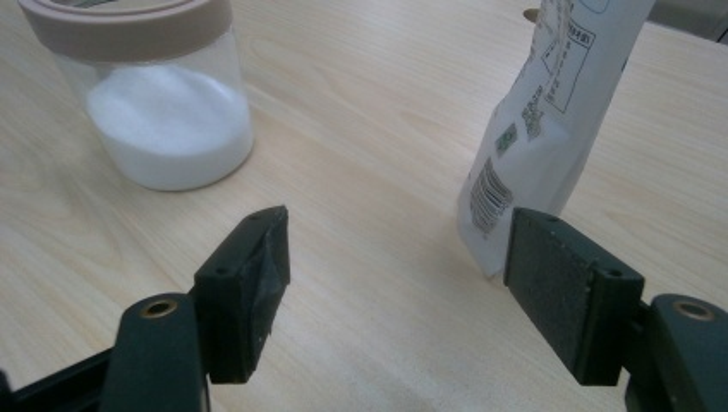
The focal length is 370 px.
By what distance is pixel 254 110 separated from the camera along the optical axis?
259 millimetres

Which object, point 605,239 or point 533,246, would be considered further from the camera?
point 605,239

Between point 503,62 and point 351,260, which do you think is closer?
point 351,260

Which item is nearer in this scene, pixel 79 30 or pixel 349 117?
pixel 79 30

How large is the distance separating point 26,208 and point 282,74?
18.2cm

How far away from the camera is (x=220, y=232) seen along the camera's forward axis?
19.1cm

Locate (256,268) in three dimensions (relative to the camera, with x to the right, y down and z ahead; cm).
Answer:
(-2.1, 1.2, 7.3)

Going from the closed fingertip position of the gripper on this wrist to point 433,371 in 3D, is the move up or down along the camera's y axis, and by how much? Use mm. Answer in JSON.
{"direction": "down", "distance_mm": 61}

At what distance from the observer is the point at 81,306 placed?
0.529ft

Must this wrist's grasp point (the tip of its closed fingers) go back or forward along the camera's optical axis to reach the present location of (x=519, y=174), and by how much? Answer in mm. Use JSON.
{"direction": "forward", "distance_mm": 28}

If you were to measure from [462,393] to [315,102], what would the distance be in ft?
0.681

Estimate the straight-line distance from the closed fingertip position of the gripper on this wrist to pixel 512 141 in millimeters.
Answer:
65

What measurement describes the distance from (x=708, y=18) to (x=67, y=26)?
59.22 inches

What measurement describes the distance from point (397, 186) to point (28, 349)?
0.183 meters

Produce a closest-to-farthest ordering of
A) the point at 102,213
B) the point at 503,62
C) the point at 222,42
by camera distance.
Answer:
the point at 222,42 → the point at 102,213 → the point at 503,62

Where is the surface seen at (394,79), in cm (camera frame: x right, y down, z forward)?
(2.4, -10.0, 29.6)

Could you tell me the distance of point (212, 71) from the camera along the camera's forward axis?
0.170 metres

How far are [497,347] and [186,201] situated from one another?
0.563 ft

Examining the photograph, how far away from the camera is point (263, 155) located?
0.230 m

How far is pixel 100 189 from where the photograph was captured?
0.674 ft

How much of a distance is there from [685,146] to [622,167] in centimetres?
6.4

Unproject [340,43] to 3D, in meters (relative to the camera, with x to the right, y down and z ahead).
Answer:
(-0.020, -0.144, 0.330)

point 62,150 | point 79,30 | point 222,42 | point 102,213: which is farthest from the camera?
point 62,150

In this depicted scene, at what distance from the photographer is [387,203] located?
21.0 cm

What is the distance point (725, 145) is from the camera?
266 mm

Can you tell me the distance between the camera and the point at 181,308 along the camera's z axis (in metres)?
0.063

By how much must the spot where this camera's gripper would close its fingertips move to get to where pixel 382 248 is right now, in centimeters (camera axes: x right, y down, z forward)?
(0.1, 1.5, 7.7)
